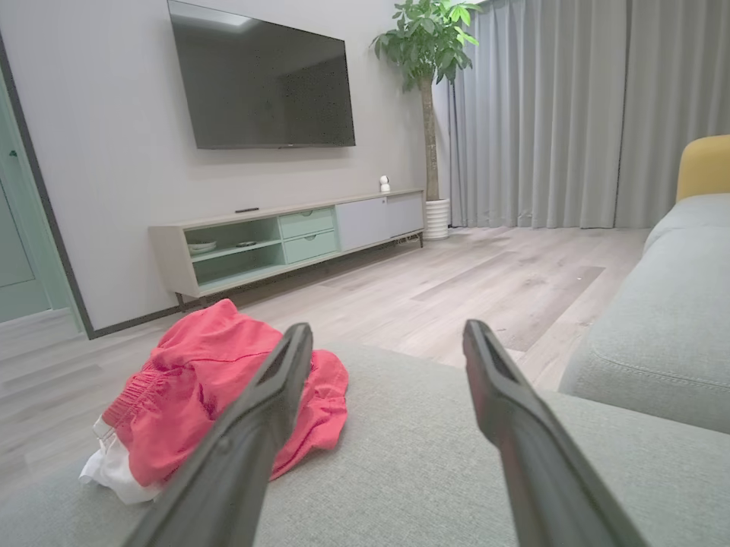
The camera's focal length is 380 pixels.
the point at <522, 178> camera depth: 365.9 centimetres.
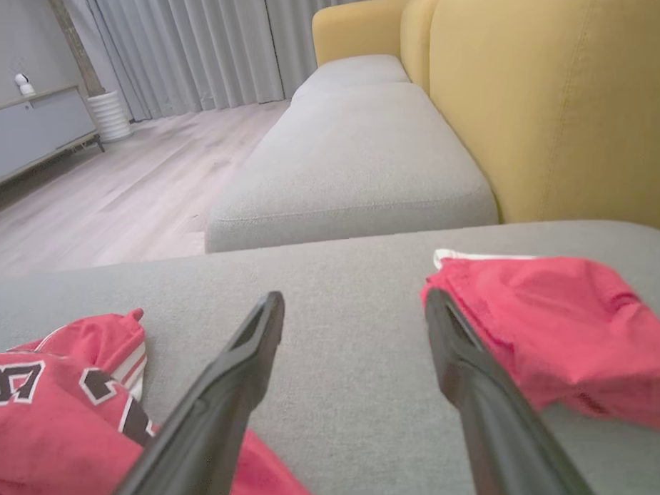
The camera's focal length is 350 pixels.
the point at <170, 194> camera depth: 182.4 centimetres.
